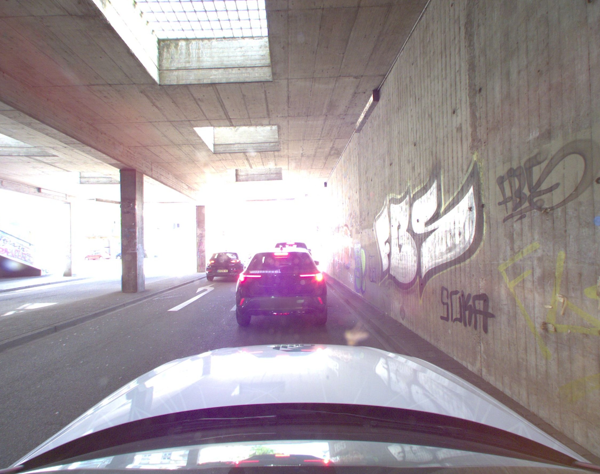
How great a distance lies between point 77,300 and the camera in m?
7.07

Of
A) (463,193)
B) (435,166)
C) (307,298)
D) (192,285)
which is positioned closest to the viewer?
(463,193)

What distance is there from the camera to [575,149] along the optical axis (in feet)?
6.42

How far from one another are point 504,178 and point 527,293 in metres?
1.06

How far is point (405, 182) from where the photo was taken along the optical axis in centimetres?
462

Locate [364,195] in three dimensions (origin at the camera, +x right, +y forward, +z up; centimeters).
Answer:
(170, 696, 107)

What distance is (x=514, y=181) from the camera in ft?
7.97

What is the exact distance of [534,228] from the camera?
224 centimetres

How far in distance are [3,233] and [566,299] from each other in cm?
2320

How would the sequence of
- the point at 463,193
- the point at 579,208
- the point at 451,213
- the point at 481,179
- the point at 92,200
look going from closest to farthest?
the point at 579,208, the point at 481,179, the point at 463,193, the point at 451,213, the point at 92,200

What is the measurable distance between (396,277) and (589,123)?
3.49 metres

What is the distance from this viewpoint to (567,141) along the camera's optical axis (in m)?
2.00

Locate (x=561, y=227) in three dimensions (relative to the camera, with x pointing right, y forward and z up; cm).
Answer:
(197, 203, 7)

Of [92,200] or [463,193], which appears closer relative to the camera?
[463,193]

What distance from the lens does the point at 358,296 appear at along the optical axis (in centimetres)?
736

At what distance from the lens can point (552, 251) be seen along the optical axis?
209 centimetres

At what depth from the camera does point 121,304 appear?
658 centimetres

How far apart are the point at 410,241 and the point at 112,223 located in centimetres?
5623

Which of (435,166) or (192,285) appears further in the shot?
(192,285)

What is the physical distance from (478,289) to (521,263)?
0.60m

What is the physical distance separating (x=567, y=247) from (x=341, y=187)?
8312 millimetres

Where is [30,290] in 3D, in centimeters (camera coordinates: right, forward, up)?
(-1148, 1045, -225)

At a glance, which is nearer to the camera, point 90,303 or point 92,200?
point 90,303
